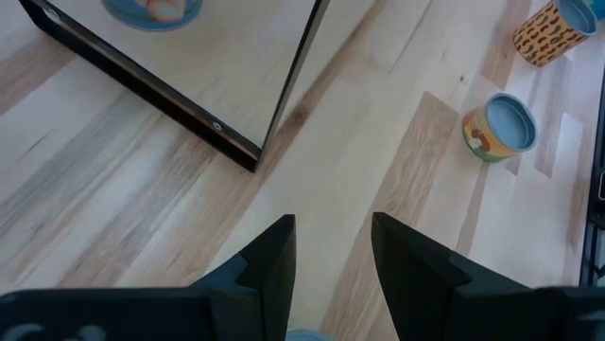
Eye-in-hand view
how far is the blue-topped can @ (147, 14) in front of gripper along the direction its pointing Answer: 5.0 in.
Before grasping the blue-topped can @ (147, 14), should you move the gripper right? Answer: No.
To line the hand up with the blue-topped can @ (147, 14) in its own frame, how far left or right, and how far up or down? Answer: Left 4.5 in and up 3.4 in.
